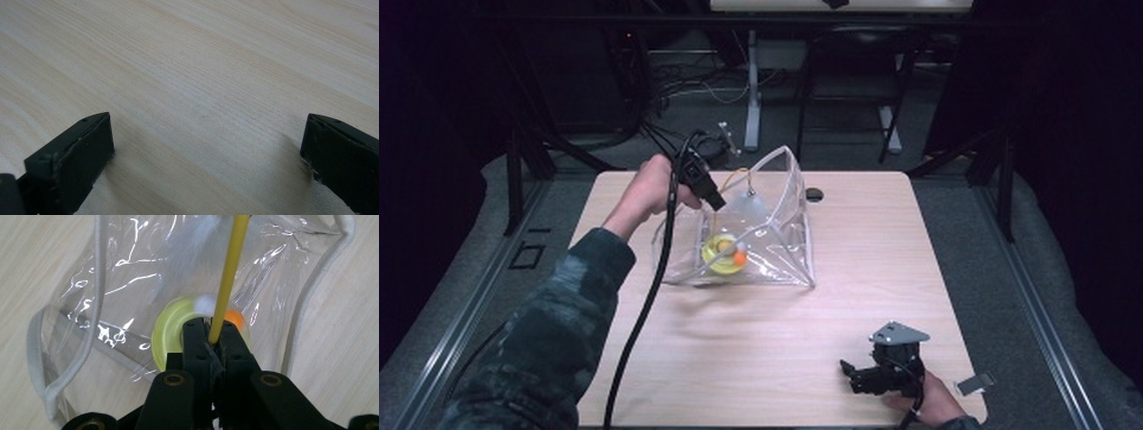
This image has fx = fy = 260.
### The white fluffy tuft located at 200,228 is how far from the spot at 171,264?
Somewhere around 5.6 cm.

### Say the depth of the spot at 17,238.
31.0 cm, roughly.

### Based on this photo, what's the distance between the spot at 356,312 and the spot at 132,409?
Just about 29.3 cm.

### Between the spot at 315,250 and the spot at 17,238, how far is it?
approx 36.5 cm

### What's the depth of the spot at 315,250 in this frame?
The depth is 31.3 cm.

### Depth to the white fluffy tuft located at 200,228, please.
Roughly 31.0 cm.

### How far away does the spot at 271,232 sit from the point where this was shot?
Depth: 31.2 cm.

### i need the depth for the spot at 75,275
Approximately 30.5 cm.

